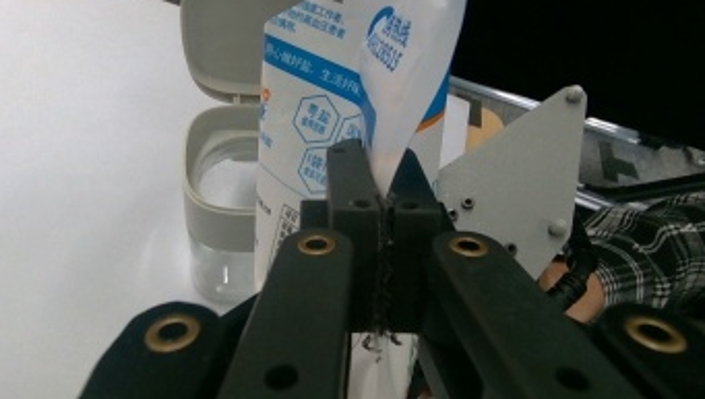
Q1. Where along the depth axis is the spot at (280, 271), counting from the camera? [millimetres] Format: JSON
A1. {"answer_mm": 71}

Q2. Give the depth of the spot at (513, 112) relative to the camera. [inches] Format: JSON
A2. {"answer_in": 59.6}

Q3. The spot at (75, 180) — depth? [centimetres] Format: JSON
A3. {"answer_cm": 31.9}

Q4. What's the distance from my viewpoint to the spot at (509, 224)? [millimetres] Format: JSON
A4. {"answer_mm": 157}

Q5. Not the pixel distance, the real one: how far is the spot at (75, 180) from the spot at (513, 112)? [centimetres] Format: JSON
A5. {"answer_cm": 143.3}

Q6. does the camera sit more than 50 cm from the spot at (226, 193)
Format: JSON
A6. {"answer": false}

